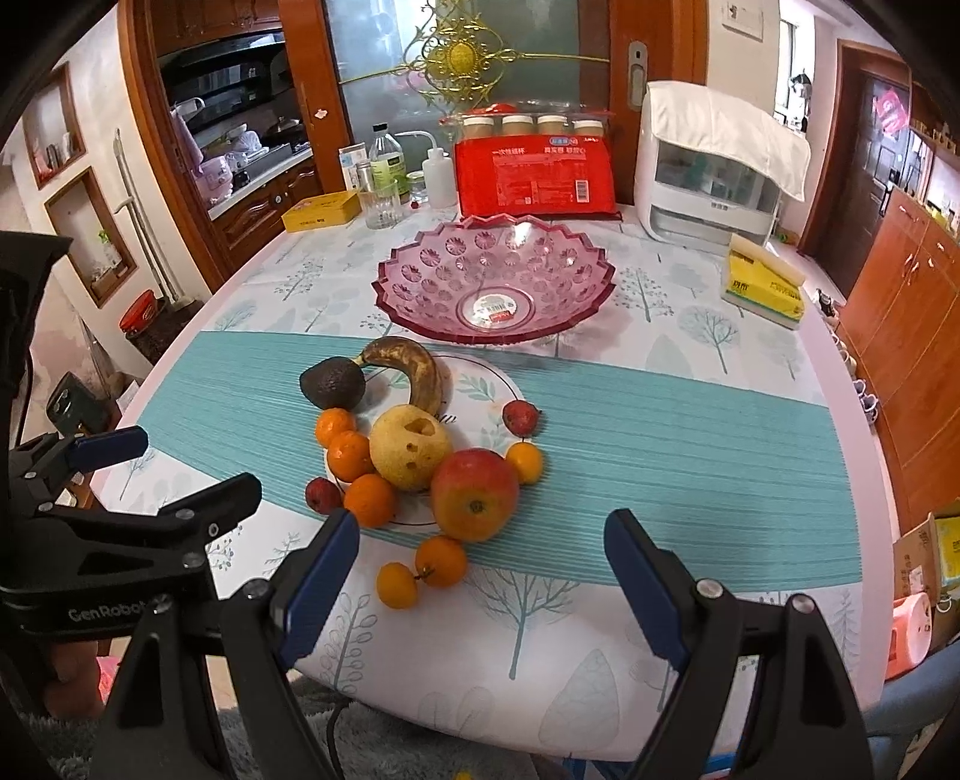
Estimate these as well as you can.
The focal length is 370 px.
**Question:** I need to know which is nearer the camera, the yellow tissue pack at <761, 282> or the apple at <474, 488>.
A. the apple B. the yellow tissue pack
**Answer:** A

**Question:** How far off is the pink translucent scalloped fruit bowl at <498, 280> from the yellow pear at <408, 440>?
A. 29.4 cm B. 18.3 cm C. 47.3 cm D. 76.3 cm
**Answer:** A

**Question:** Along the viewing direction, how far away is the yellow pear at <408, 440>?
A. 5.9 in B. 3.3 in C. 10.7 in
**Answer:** C

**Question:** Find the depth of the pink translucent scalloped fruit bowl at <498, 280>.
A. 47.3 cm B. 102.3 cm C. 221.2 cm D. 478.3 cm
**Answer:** A

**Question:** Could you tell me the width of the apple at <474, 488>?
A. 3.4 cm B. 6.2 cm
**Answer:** B

